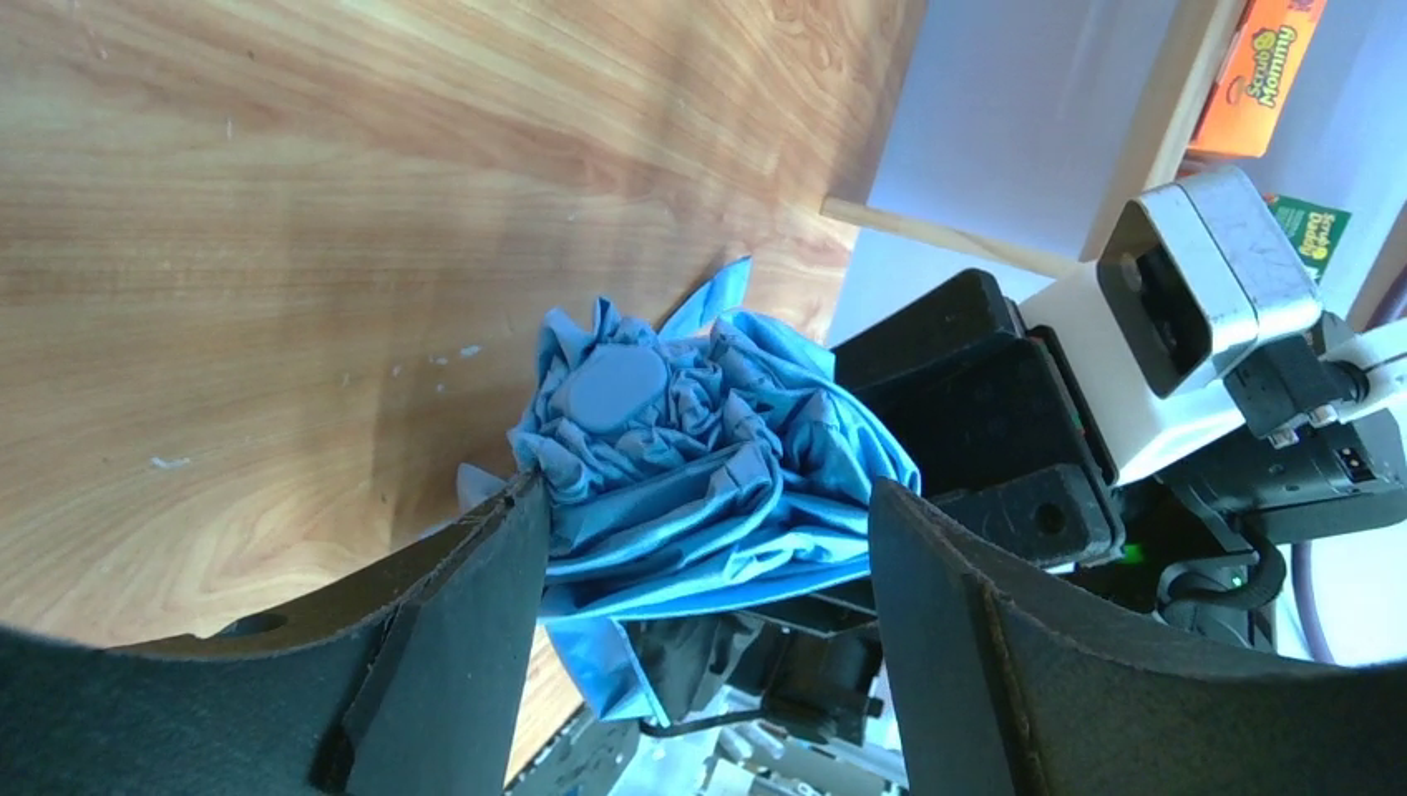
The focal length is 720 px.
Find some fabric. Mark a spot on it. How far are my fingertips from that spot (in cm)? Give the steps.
Where the fingertips would meet: at (709, 489), depth: about 14.9 cm
Fabric: at (710, 456), depth: about 14.5 cm
Ahead = object depth - fingertip depth = 14.5 - 14.9 = -0.4 cm
Right of the fingertips: about 0.0 cm
Down from the fingertips: about -0.7 cm
Total distance = sqrt(ahead^2 + right^2 + down^2) = sqrt((-0.4)^2 + 0.0^2 + (-0.7)^2) = 0.8 cm
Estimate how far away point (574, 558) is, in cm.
14.2
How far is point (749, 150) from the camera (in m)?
0.34
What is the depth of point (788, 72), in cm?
36.0
